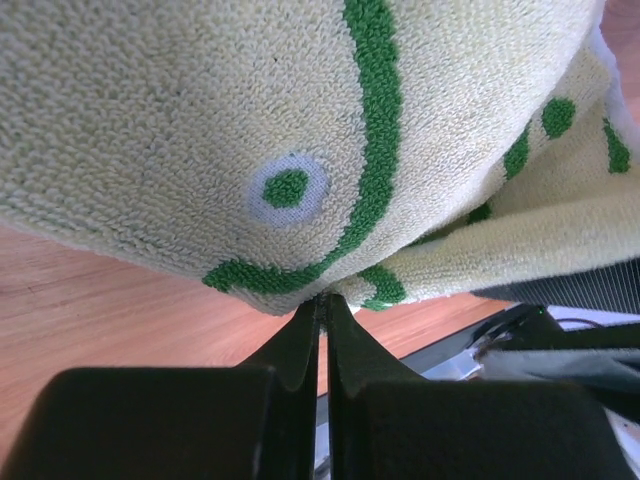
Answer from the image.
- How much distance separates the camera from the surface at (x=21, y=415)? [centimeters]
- 13.7 centimetres.
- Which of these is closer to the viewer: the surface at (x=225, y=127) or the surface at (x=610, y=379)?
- The surface at (x=225, y=127).
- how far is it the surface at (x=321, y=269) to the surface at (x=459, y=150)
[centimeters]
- 4.8 centimetres.
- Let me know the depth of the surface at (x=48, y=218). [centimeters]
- 6.3 centimetres.
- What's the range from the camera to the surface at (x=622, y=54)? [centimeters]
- 14.5 centimetres.
